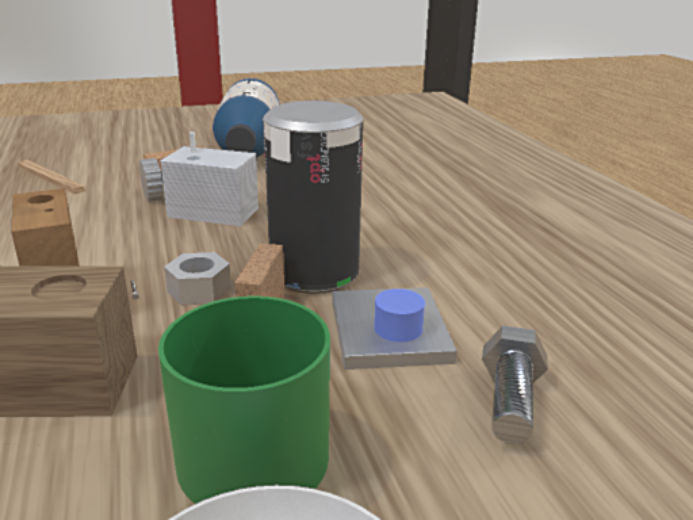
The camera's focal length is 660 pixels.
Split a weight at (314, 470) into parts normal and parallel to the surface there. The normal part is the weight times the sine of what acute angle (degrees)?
1 deg
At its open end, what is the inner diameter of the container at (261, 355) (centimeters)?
7.0 centimetres
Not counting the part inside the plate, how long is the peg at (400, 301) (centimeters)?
2.0 centimetres
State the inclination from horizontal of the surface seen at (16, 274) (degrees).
0 deg
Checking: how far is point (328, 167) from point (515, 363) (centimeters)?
16.8 centimetres
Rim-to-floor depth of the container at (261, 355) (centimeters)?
6.6 centimetres
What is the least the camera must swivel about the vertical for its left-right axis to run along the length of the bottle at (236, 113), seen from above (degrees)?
87 deg
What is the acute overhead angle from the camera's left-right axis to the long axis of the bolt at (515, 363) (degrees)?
76 deg
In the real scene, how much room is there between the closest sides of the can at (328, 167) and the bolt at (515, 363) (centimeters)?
12.1 centimetres
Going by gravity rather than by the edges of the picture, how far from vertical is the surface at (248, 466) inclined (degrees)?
1 deg
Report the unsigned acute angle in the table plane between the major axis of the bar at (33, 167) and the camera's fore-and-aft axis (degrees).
50 deg
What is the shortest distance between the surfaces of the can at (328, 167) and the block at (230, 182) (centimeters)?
7.6 centimetres
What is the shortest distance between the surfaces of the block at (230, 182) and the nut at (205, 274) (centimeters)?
9.2 centimetres
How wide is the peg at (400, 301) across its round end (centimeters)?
3.0 centimetres
